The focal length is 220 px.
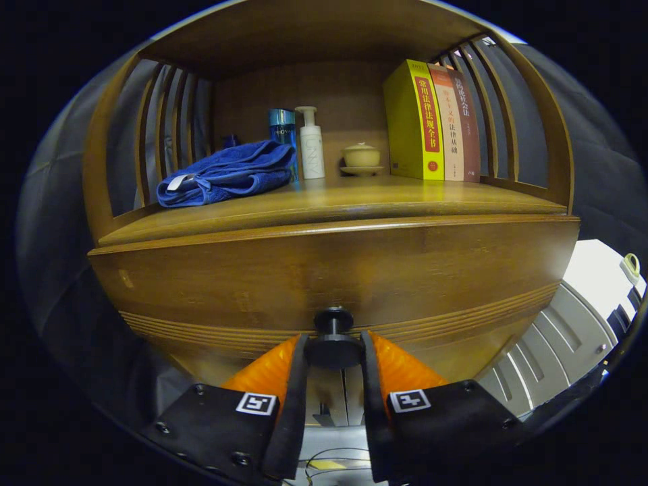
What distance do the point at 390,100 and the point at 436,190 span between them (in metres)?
0.349

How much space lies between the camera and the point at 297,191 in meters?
0.243

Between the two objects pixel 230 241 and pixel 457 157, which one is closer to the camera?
pixel 230 241

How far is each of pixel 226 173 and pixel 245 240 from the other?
16.2cm

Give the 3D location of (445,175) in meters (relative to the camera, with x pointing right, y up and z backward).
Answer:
(0.198, 0.131, -0.308)

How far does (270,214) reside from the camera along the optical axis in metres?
0.142

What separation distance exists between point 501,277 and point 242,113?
59.7cm

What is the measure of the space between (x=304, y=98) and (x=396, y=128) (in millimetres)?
230

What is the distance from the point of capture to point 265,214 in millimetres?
142

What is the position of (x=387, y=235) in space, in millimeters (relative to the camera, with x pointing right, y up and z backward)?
(35, 5, -119)

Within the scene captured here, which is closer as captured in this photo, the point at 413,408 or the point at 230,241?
the point at 413,408

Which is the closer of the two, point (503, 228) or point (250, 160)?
point (503, 228)

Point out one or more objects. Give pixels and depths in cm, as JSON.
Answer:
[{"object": "tall blue cylindrical bottle", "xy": [282, 128], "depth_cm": 38.0}, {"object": "small pale lidded bowl", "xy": [361, 156], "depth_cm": 38.1}, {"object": "worktop", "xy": [369, 199], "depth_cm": 15.4}, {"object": "folded blue towel", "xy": [227, 177], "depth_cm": 22.6}, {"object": "drawer", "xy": [329, 273], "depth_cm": 12.8}, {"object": "white pump bottle", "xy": [310, 145], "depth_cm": 41.3}]

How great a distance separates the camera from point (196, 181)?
22.7cm

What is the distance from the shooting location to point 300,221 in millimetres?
141

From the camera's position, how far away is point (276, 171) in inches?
11.36

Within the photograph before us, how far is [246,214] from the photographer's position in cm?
14.4

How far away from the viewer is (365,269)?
4.99 inches
